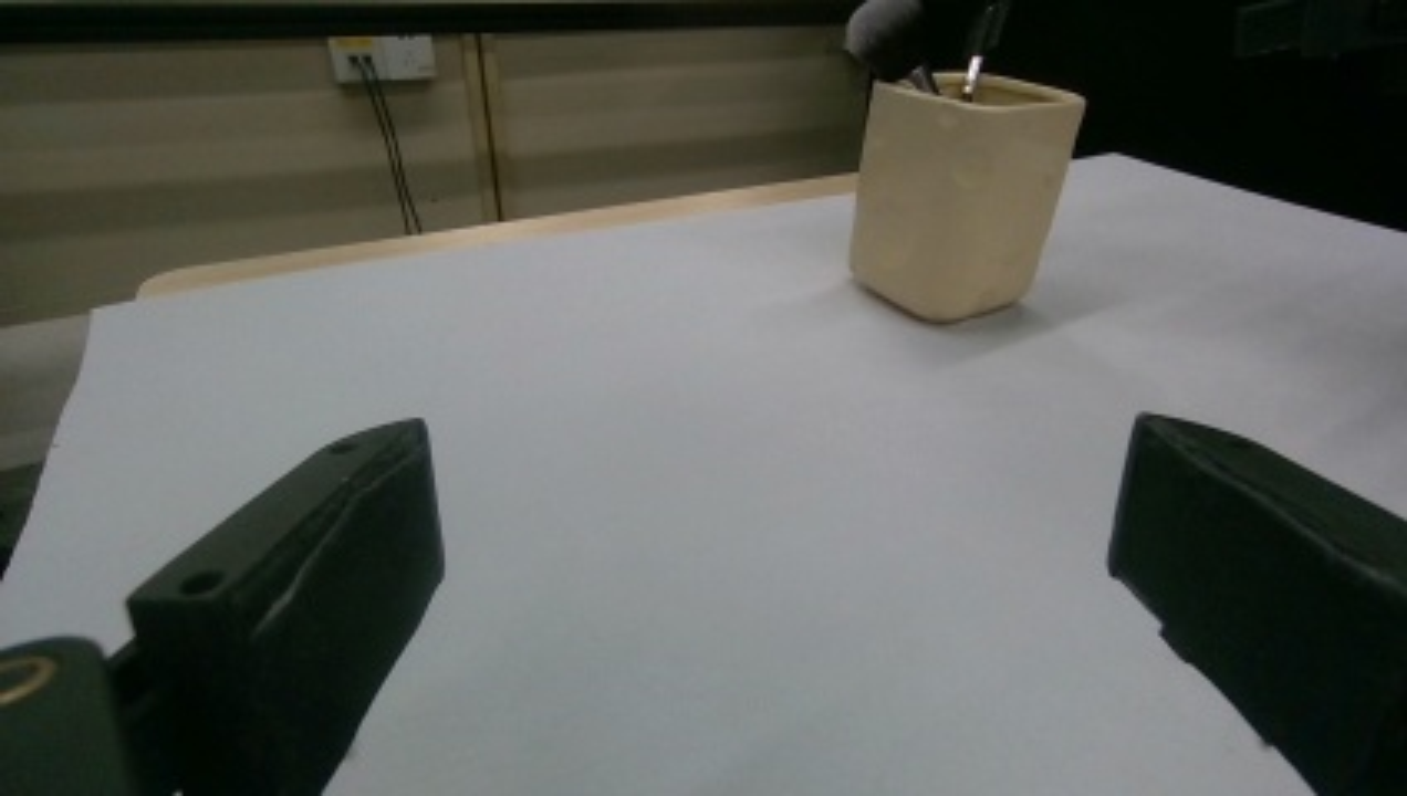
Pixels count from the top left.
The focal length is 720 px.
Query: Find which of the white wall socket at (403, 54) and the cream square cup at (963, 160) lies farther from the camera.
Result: white wall socket
